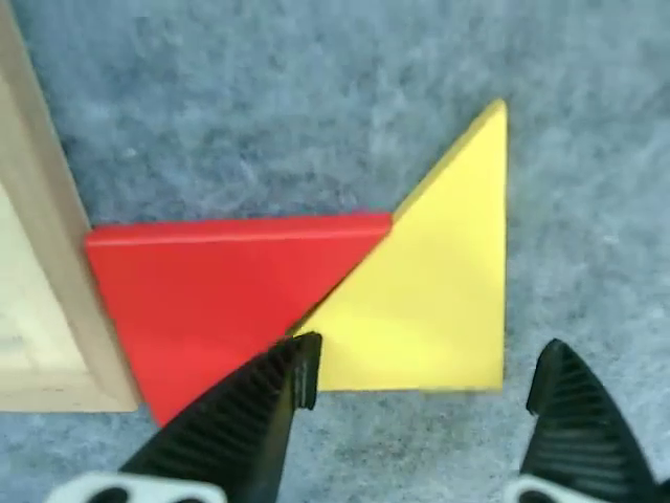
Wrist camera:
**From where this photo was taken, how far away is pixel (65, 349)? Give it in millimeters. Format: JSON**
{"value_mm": 122}

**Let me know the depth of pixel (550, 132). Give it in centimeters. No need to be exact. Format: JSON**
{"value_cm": 9}

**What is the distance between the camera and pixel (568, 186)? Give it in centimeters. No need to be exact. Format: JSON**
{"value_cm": 9}

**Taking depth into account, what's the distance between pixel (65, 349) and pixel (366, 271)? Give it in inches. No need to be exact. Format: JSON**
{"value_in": 3}

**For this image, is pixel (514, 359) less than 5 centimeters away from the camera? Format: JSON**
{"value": false}

